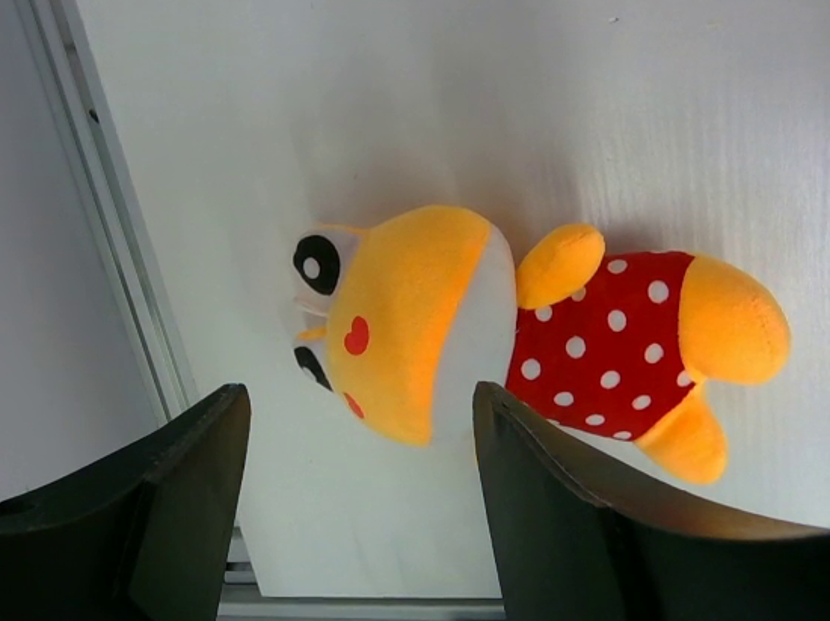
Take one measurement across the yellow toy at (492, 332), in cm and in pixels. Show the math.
Physical span ~ 19.2 cm
Edges: (307, 308), (777, 371)
Span in the image = sqrt((777 - 307)**2 + (371 - 308)**2) = 474 px
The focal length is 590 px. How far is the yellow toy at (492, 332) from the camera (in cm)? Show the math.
Depth = focal length * physical span / span in the image = 590 * 19.2 / 474 = 23.9 cm
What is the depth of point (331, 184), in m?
0.313
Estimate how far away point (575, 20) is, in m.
0.258
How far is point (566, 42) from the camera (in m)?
0.262
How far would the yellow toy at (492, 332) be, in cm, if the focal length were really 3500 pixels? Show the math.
Depth = focal length * physical span / span in the image = 3500 * 19.2 / 474 = 141.8 cm
